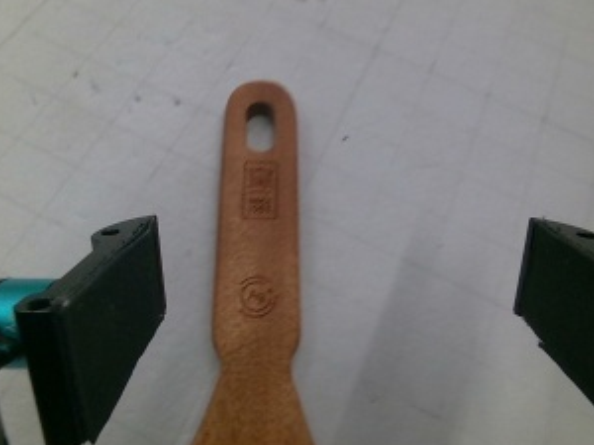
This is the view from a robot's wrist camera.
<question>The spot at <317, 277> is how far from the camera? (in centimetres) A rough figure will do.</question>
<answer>13 cm</answer>
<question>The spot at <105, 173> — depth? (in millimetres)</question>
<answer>142 mm</answer>
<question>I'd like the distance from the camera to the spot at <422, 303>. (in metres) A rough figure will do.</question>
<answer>0.13 m</answer>
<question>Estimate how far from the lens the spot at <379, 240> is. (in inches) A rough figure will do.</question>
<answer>6 in</answer>
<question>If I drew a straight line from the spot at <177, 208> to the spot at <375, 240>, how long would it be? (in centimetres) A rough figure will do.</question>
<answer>7 cm</answer>
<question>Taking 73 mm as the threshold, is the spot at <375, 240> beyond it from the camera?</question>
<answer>yes</answer>
